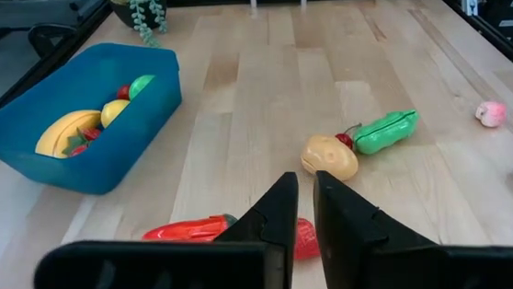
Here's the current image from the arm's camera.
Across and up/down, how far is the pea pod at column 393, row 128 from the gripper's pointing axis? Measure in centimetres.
11.1 to the right; 4.8 down

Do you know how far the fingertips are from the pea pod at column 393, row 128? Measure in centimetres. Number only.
23.6

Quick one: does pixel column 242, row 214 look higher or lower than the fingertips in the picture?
lower

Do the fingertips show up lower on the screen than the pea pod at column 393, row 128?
yes

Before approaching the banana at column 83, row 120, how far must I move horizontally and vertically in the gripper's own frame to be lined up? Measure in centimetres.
23.6 to the left; 4.7 down

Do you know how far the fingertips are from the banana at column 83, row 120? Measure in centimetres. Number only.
33.0

